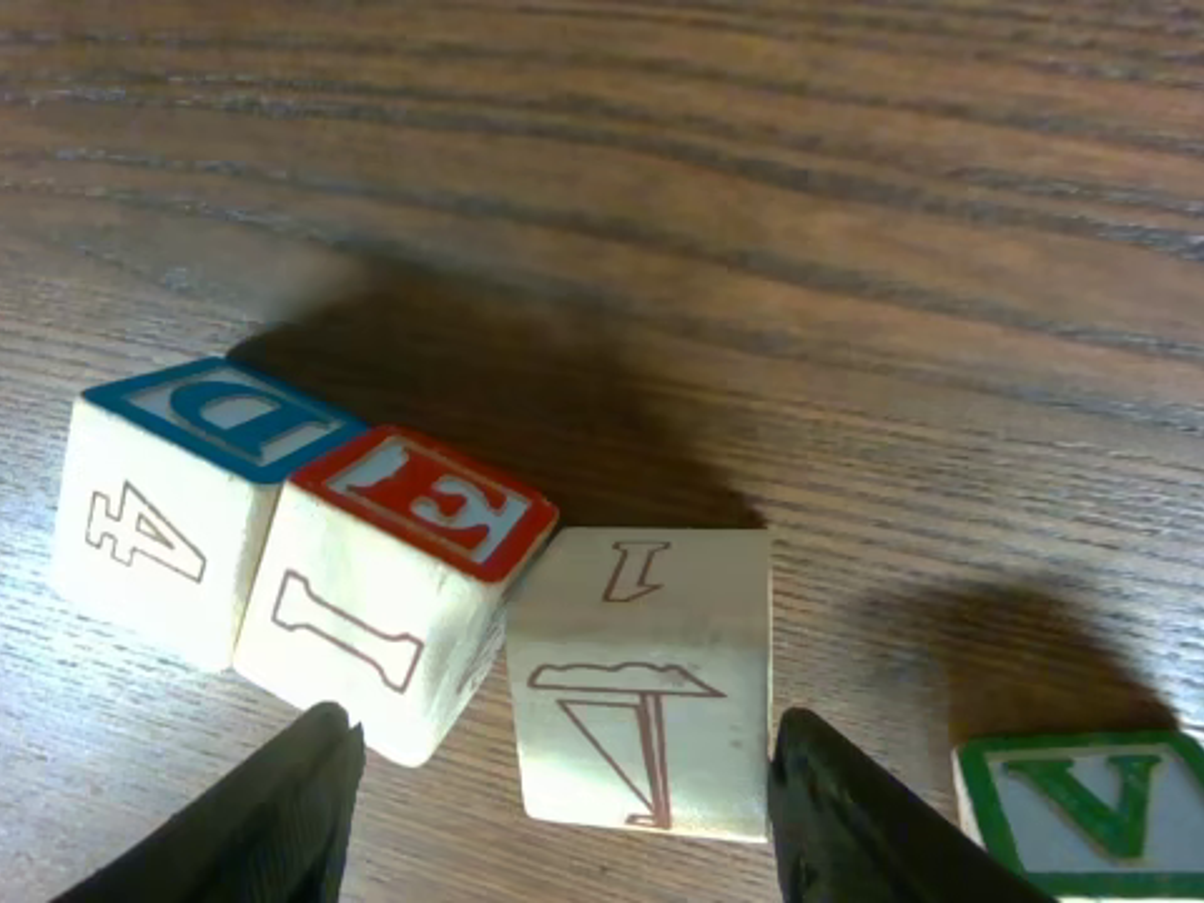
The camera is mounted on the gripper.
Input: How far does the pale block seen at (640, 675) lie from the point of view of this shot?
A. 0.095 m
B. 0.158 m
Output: A
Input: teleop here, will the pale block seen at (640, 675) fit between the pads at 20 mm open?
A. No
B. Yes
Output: A
